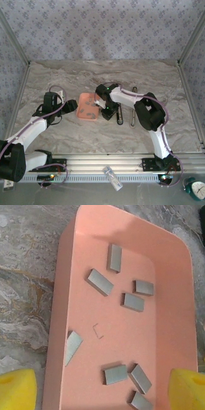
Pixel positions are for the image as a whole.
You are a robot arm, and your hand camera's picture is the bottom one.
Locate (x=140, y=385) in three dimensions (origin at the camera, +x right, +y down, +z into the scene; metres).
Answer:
(0.035, 0.071, 0.233)

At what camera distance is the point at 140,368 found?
236 mm

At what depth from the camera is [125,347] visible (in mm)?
235

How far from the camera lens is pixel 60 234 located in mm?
213

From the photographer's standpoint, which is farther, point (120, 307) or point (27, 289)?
point (120, 307)

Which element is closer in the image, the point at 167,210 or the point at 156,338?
the point at 156,338

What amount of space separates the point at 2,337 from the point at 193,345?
0.162 m

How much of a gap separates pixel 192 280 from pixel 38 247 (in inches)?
5.72

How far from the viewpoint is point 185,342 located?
0.765 feet

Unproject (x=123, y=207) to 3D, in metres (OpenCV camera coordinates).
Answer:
(0.023, -0.109, 0.263)

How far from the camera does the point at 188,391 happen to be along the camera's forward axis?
0.076 m

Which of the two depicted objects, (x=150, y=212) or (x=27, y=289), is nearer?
(x=27, y=289)

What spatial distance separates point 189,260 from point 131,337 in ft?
0.311

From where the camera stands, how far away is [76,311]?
21.0cm

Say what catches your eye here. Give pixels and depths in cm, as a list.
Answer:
- orange tray [165,327]: 25.2 cm
- staples [133,302]: 24.2 cm

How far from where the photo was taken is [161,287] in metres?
0.263

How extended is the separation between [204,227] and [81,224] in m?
0.212

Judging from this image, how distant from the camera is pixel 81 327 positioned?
0.211m
